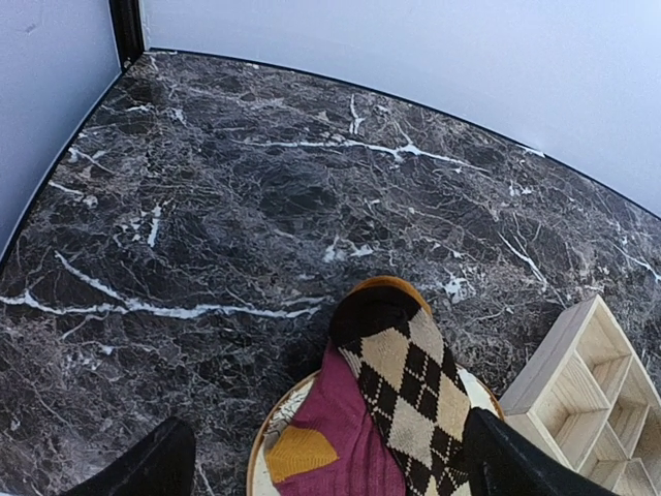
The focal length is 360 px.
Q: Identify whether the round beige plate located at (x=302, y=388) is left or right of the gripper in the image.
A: left
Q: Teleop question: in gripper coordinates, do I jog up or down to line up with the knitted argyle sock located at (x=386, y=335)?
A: down
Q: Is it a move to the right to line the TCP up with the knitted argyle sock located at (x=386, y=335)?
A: yes
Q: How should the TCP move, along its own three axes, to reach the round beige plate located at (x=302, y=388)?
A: 0.6 inches left, 3.3 inches down and 3.9 inches forward
